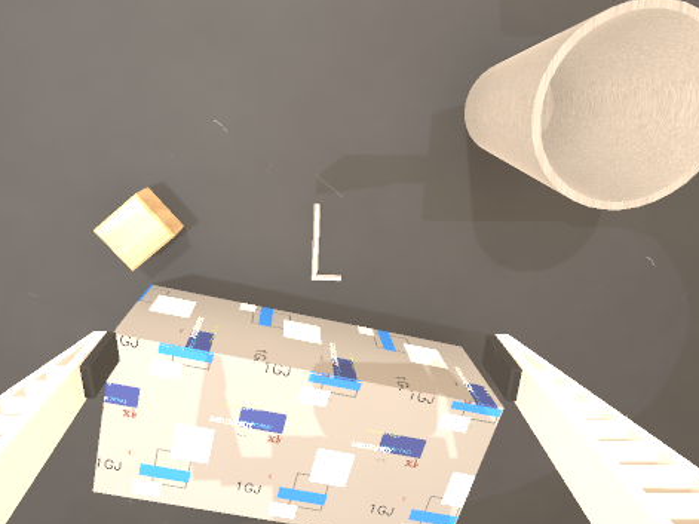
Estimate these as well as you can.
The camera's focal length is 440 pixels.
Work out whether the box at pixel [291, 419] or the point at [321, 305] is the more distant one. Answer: The point at [321, 305].
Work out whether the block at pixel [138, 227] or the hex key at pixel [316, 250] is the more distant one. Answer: The hex key.
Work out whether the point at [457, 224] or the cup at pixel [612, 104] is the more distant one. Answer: The point at [457, 224].
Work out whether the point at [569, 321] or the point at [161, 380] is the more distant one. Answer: The point at [569, 321].
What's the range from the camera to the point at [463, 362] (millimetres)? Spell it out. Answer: Two hundred sixty-four millimetres.
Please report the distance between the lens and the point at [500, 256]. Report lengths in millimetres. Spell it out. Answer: Two hundred sixty-seven millimetres.
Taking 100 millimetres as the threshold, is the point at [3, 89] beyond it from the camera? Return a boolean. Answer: True
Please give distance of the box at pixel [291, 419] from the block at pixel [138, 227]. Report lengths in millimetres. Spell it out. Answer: One hundred twenty-three millimetres.
